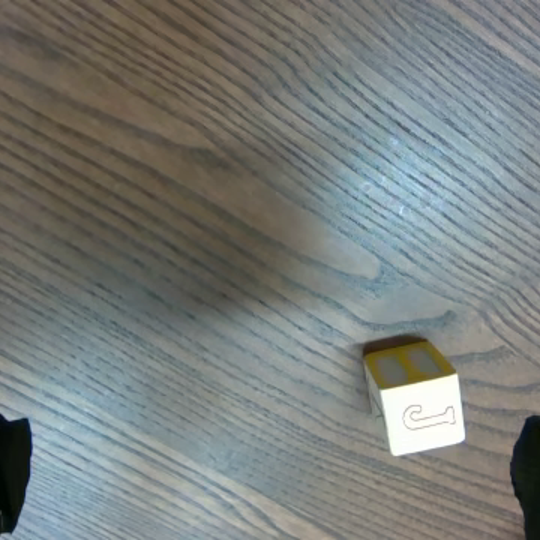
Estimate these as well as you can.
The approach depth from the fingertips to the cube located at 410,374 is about 8.0cm.
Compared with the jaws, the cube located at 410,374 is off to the right.
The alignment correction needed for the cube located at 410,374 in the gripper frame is 6.1cm to the right and 4.6cm down.
